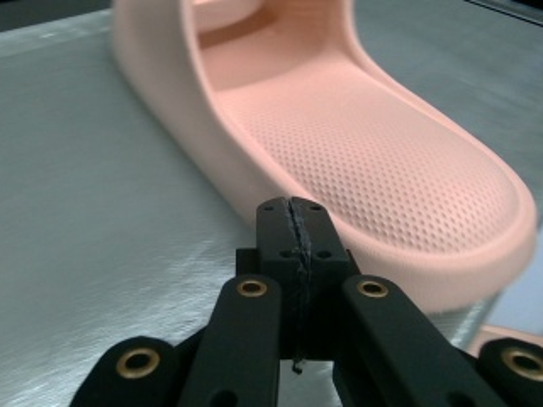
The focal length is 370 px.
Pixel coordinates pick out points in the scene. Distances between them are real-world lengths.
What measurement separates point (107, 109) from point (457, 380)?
19.3cm

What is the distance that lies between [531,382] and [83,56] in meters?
0.24

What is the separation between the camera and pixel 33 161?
16.1cm

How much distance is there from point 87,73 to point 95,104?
2.8 centimetres

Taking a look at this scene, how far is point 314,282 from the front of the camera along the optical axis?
79 mm

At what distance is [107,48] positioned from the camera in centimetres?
22.2

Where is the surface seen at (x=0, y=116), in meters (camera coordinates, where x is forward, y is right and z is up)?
(0.175, -0.134, 0.043)

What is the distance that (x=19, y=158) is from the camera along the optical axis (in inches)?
6.36

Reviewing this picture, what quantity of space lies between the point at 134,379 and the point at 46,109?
0.18 m

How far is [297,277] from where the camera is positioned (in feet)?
0.26

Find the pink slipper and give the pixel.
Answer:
(370,144)

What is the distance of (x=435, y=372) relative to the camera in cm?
5.2

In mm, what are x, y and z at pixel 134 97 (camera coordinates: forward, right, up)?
(199, -75, 58)

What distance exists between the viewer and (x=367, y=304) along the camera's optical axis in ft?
0.22

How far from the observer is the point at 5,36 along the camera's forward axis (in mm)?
205
